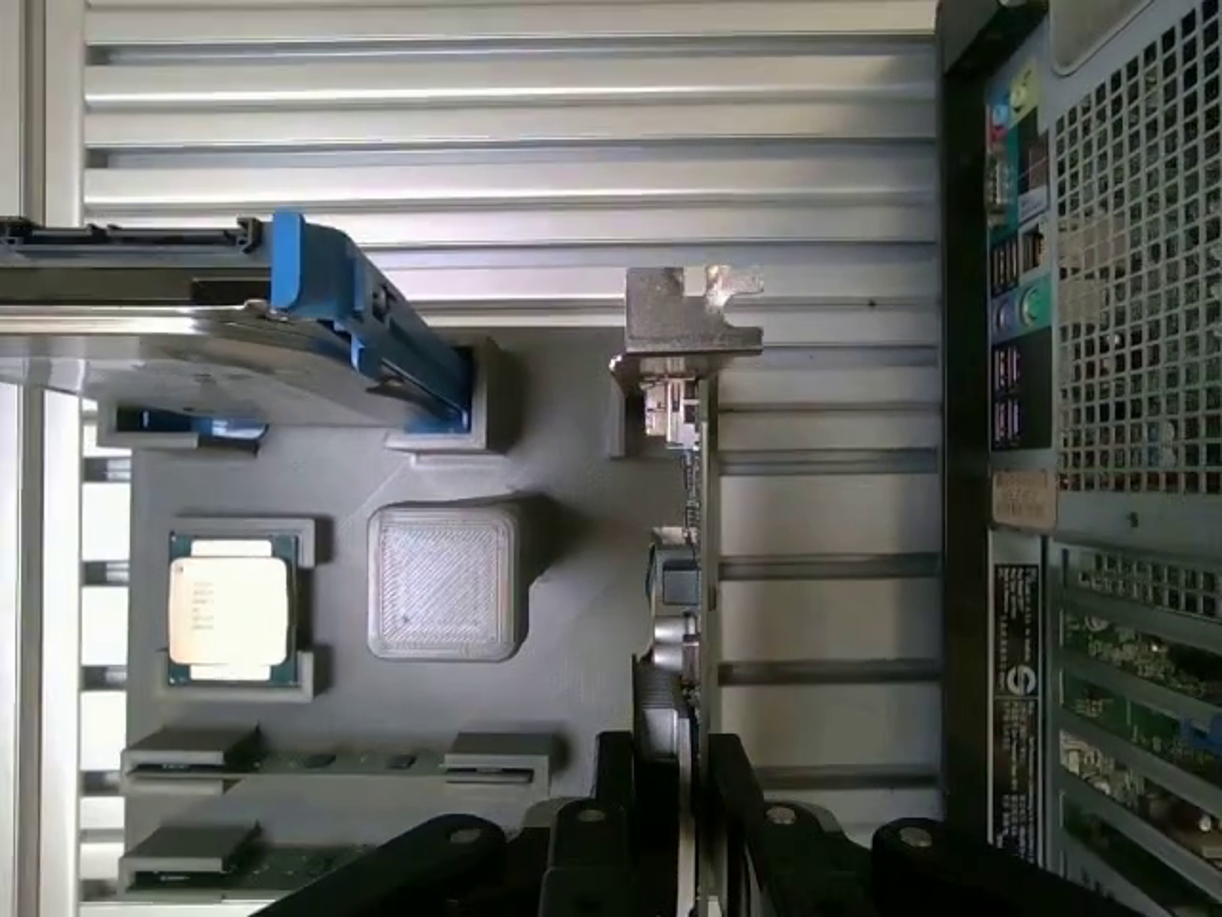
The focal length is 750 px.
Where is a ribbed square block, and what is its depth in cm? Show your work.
Position in the image: (447, 579)
Edges: (446, 503), (446, 660)
Apparent size = 660 - 503 = 157 px
Real size ≈ 2.9 cm
Depth = focal length * real size / apparent size = 750 * 2.9 / 157 = 13.9 cm
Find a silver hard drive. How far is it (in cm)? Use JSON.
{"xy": [153, 352], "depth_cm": 15.0}
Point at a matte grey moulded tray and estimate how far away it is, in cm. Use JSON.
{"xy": [564, 661], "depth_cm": 27.8}
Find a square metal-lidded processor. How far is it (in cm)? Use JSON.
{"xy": [228, 606], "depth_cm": 26.3}
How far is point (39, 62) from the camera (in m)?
0.29
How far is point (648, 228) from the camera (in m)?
0.29
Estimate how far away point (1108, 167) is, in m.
0.20
